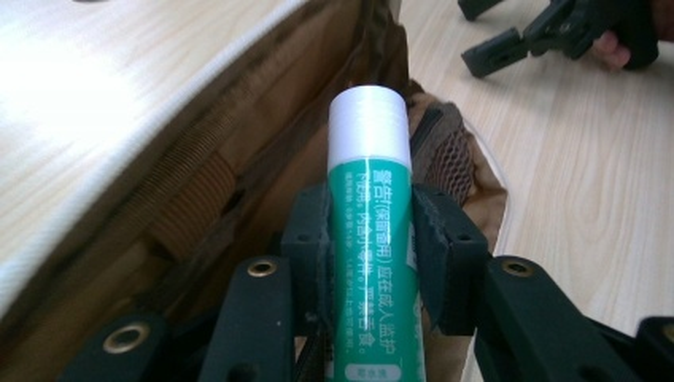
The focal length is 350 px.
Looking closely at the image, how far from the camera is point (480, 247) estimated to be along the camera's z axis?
0.07m

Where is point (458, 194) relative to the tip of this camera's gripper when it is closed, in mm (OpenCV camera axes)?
(54, -4, 68)

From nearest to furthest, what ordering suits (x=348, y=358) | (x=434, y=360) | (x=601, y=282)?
(x=348, y=358) → (x=434, y=360) → (x=601, y=282)

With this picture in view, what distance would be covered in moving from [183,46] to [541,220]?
11.31 inches

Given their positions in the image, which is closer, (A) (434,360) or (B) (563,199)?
(A) (434,360)

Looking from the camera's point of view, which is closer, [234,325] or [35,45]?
[234,325]

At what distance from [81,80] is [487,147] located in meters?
0.28

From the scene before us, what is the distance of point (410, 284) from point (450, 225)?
0.062 ft

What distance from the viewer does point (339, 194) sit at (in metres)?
0.10

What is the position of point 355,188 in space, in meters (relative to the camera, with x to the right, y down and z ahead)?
(0.005, 0.000, 0.093)

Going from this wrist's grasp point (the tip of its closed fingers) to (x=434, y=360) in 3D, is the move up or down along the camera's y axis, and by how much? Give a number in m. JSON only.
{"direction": "down", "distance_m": 0.062}

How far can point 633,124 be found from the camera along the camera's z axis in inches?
9.61

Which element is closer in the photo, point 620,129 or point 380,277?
point 380,277

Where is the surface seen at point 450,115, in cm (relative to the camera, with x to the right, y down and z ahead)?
(6.0, -3.9, 17.9)

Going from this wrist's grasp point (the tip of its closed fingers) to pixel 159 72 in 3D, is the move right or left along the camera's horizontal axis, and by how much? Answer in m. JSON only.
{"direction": "left", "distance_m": 0.143}

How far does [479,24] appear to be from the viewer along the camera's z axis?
0.31 metres

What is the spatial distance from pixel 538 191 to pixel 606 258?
0.161 feet

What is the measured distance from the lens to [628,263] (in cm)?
18.4

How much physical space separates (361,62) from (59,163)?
19.2cm

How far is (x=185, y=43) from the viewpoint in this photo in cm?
28.0

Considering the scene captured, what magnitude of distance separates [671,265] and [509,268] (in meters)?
0.19

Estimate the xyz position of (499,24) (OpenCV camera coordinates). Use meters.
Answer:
(0.150, -0.151, 0.311)

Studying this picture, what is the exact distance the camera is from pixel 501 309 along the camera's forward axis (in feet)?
0.20

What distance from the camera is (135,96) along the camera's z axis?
0.798 ft

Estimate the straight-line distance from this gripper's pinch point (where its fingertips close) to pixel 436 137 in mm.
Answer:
79

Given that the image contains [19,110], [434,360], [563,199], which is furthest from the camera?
[19,110]

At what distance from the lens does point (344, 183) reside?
95 mm
